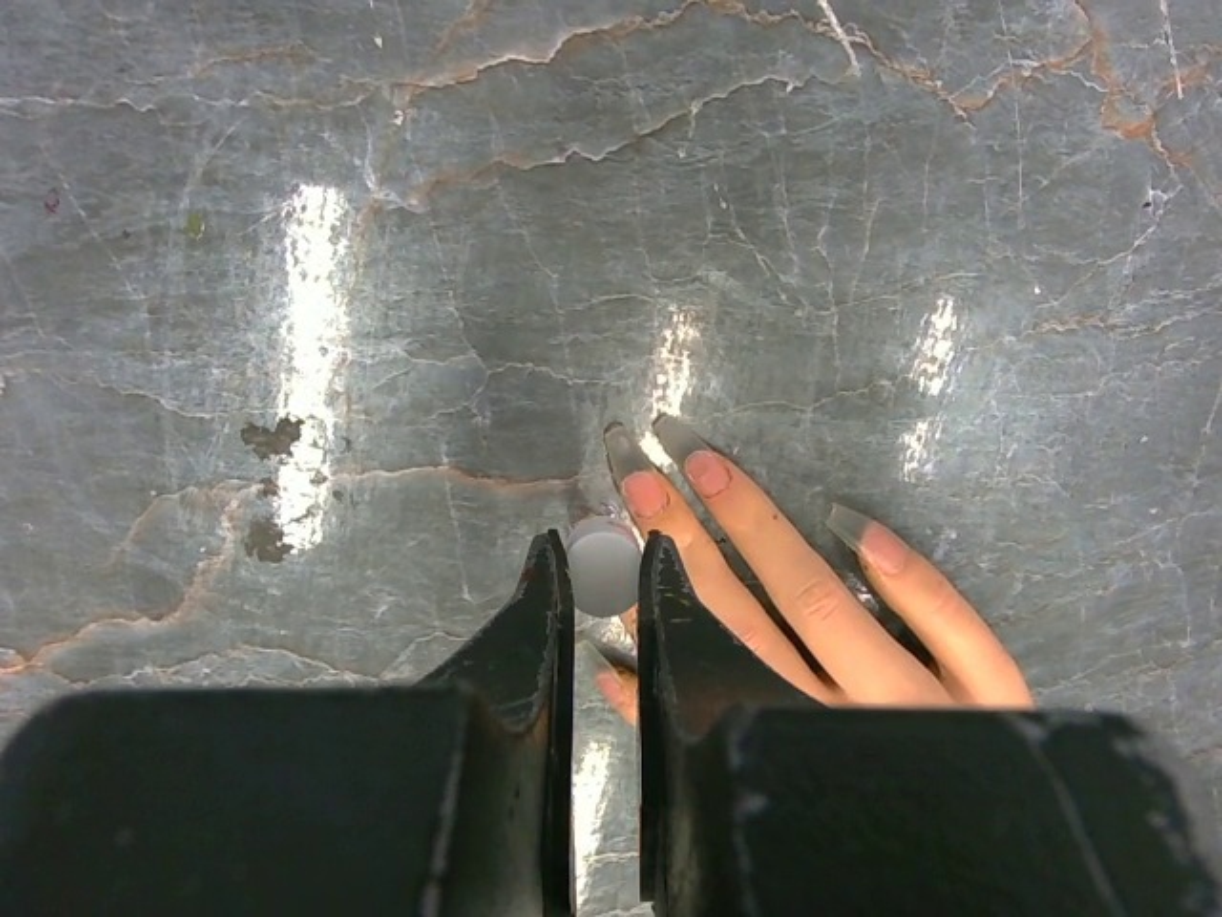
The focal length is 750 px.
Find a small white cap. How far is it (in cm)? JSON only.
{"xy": [604, 553], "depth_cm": 13.7}
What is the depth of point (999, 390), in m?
0.204
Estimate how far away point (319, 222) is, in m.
0.157
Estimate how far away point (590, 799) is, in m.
0.219
